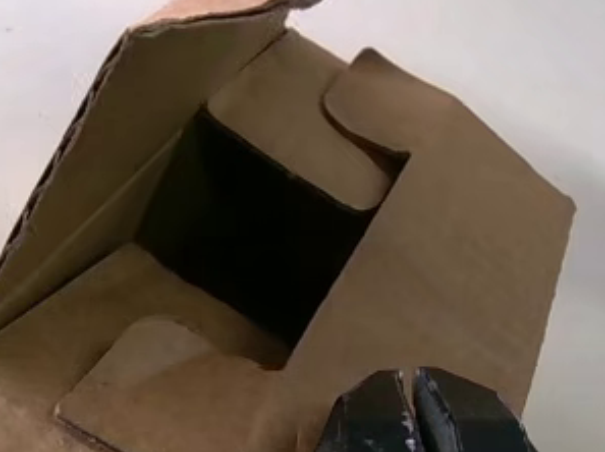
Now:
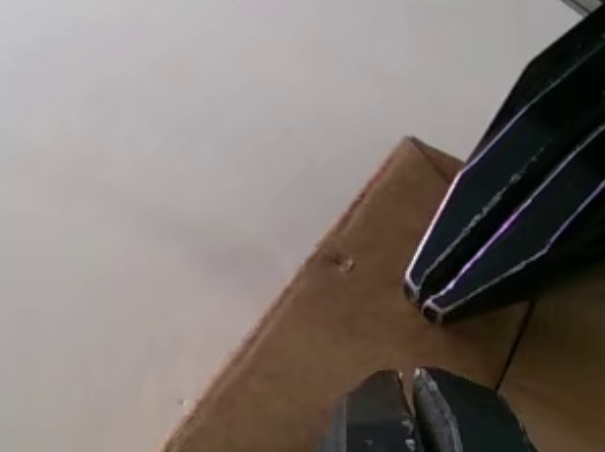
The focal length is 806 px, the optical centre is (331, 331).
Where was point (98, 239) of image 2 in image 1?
out of view
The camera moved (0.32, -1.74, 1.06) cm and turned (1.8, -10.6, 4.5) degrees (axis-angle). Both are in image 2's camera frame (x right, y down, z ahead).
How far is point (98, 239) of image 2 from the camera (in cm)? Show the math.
Same point in image 1: out of view, so can't triangulate
Depth ≈ 19.4 cm
